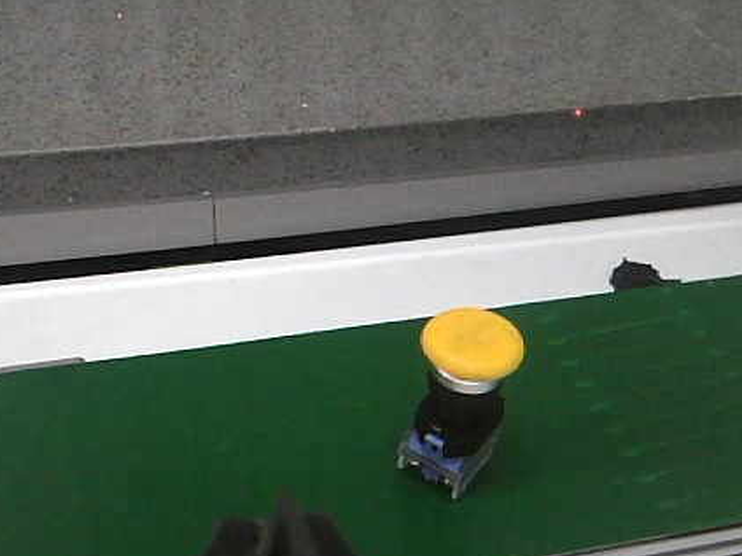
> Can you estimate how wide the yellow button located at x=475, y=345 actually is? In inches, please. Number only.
1.4
